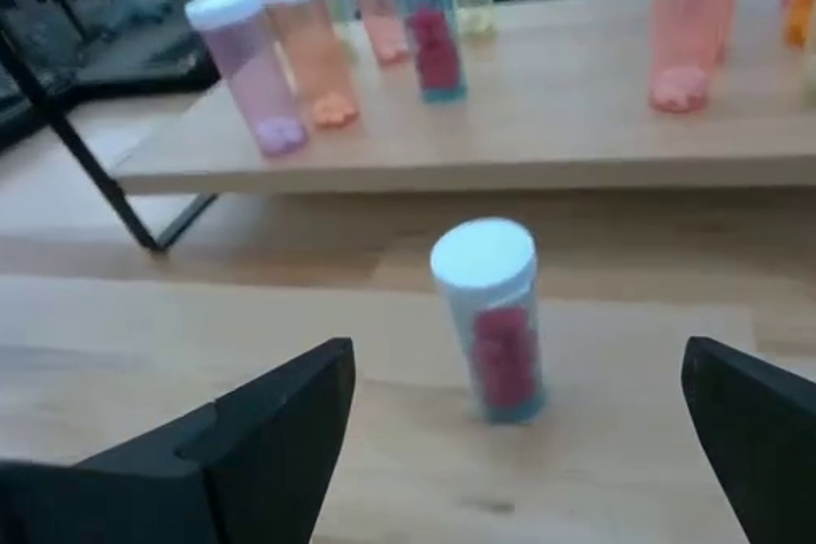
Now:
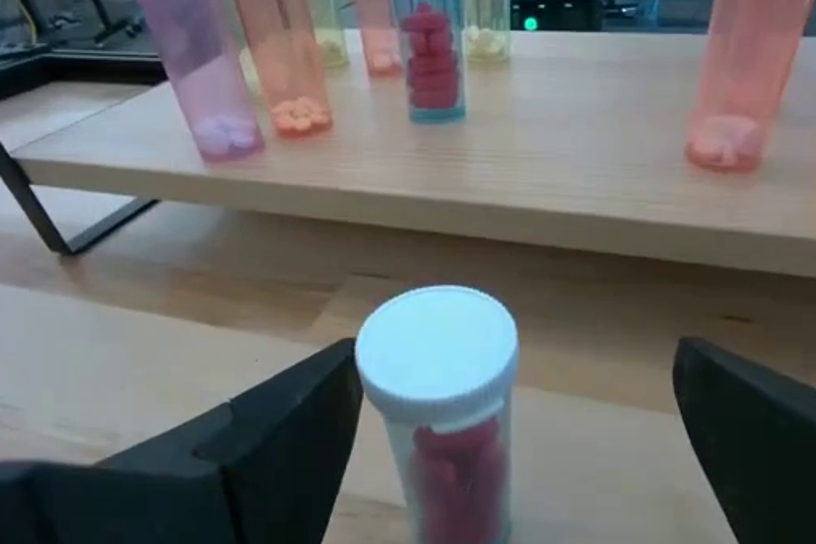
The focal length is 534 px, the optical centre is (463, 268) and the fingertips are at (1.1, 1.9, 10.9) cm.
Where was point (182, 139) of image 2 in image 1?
[245, 142]
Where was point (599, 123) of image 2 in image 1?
[579, 82]
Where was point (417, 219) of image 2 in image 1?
[446, 182]
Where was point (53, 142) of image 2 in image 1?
[140, 159]
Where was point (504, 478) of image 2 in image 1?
[536, 352]
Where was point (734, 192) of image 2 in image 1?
[690, 127]
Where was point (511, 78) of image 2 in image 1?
[499, 50]
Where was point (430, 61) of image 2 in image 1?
[434, 51]
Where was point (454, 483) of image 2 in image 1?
[502, 354]
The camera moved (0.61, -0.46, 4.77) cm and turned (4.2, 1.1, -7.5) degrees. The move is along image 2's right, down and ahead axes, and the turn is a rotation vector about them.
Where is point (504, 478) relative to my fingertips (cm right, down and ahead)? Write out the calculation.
Match in image 1: (536, 352)
Lens distortion: small
Without the rotation = (536, 352) rotated by (-4.2, -1.1, 7.5) degrees = (512, 401)
Shift in y = 401 - 478 = -77 px
Pixels from centre = 401 - 268 = 133 px
Depth = (focal length * move down - pixels from centre * move ahead) / shift = (534 * (-0.46) - 133 * 4.77) / (-77) = (-245.64 - 634.41) / (-77) = -880.05 / (-77) = 11.4 cm
Right of the camera = (x - centre x) * depth / focal length = (504 - 463) * 11.4 / 534 = 0.9 cm
Down from the camera = (y - centre y) * depth / focal length = (478 - 268) * 11.4 / 534 = 4.5 cm
From the fingertips = (right, down, depth) - fingertips = (0.9, 4.5, 11.4) - (1.1, 1.9, 10.9) = (-0.2, 2.6, 0.5) cm
Between the fingers? no
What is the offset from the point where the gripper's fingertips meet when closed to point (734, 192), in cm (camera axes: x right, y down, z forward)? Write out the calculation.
Match in image 1: (690, 127)
Lens distortion: small
Without the rotation = (690, 127) rotated by (-4.2, -1.1, 7.5) degrees = (688, 198)
Shift in x = 688 - 734 = -46 px
Pixels from centre = 688 - 463 = 225 px
Depth = (focal length * move right - pixels from centre * move ahead) / shift = (534 * 0.61 - 225 * 4.77) / (-46) = (325.74 - 1073.25) / (-46) = -747.51 / (-46) = 16.3 cm
Right of the camera = (x - centre x) * depth / focal length = (734 - 463) * 16.3 / 534 = 8.3 cm
Down from the camera = (y - centre y) * depth / focal length = (192 - 268) * 16.3 / 534 = -2.3 cm
From the fingertips = (right, down, depth) - fingertips = (8.3, -2.3, 16.3) - (1.1, 1.9, 10.9) = (7.2, -4.2, 5.4) cm
Between the fingers? no
